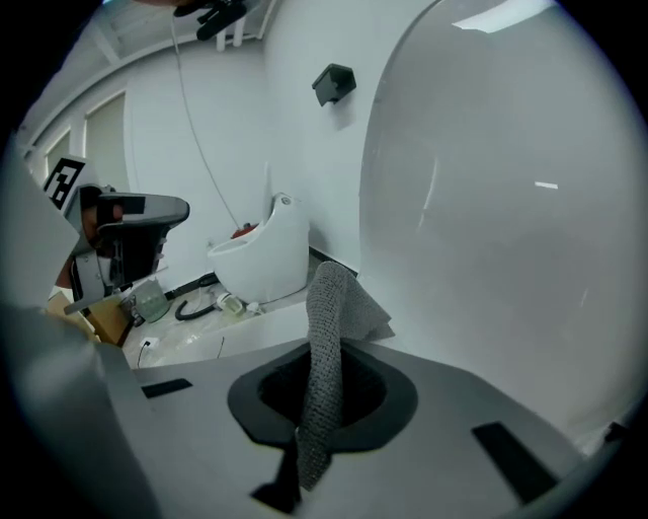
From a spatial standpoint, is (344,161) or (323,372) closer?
(323,372)

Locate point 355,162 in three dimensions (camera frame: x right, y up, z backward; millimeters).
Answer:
(125, 463, -636)

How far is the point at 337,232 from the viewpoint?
1021 mm

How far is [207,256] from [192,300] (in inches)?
18.37

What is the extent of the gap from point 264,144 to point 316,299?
6.113 feet

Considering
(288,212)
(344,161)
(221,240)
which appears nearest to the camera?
(344,161)

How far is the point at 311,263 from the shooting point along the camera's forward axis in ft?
4.60

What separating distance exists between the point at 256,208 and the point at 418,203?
165.0 cm

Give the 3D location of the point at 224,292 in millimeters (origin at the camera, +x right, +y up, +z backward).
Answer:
(-927, -267, -1195)

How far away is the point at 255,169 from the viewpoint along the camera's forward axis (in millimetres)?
1352

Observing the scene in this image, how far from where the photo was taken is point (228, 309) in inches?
34.58

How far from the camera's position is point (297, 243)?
2.905 feet

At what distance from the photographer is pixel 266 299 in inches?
38.01

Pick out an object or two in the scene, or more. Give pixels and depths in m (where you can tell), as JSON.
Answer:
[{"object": "lid", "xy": [506, 202]}, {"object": "cloth", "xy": [329, 303], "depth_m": 0.099}]

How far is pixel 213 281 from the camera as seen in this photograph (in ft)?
4.31

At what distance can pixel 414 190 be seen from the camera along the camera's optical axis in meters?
0.15

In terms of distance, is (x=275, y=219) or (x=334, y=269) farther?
(x=275, y=219)

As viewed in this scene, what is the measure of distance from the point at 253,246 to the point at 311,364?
813 millimetres
